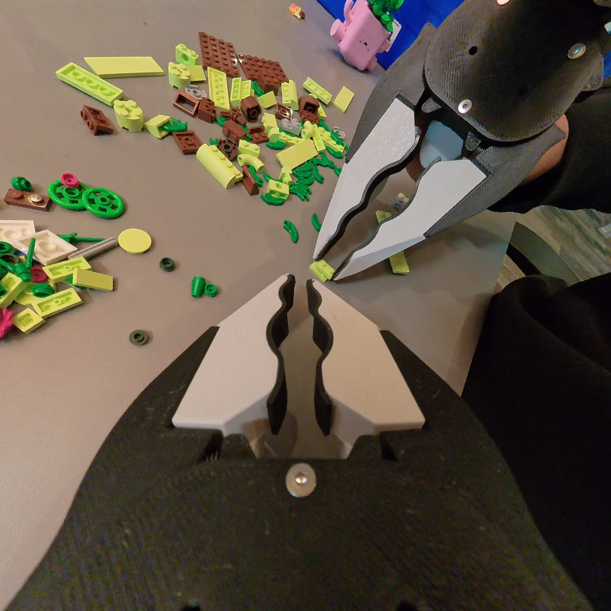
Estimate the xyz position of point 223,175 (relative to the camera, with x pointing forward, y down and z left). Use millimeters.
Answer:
(185, -94, 59)

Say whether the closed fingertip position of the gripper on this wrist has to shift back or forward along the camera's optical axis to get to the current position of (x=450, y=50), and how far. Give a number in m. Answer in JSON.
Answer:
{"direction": "back", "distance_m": 0.027}

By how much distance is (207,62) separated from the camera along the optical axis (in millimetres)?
227

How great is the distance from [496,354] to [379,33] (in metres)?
0.397

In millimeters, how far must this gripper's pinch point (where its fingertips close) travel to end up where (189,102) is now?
179

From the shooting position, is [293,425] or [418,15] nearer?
[293,425]

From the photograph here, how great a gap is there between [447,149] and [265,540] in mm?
197

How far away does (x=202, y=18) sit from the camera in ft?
0.836

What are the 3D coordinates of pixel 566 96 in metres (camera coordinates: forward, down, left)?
(0.114, -0.093, -0.117)

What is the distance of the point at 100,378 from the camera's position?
0.120 m

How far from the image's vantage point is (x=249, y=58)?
0.836ft

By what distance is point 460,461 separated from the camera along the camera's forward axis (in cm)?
5.7

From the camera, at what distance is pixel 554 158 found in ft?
0.568

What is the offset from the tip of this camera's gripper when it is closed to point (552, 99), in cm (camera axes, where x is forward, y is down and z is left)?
(-3.6, -7.9, -11.2)

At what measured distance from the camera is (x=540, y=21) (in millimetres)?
112

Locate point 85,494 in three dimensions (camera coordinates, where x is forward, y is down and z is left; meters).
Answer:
(0.053, 0.039, 0.046)

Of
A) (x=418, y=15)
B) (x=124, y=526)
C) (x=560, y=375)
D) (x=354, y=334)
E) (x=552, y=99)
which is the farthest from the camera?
(x=418, y=15)

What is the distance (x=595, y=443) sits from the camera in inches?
5.48

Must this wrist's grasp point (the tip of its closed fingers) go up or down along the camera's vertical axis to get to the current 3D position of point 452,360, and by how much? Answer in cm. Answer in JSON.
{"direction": "down", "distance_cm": 6.1}

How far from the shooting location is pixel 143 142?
176 millimetres

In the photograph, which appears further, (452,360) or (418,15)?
(418,15)

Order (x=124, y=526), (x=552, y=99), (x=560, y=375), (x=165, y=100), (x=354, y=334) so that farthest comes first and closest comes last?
(x=165, y=100) → (x=560, y=375) → (x=552, y=99) → (x=354, y=334) → (x=124, y=526)

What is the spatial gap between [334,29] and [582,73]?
32.9 centimetres

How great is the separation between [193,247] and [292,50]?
304mm

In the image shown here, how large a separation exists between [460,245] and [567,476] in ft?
0.737

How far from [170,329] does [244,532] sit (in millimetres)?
118

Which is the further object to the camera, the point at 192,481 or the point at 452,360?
the point at 452,360
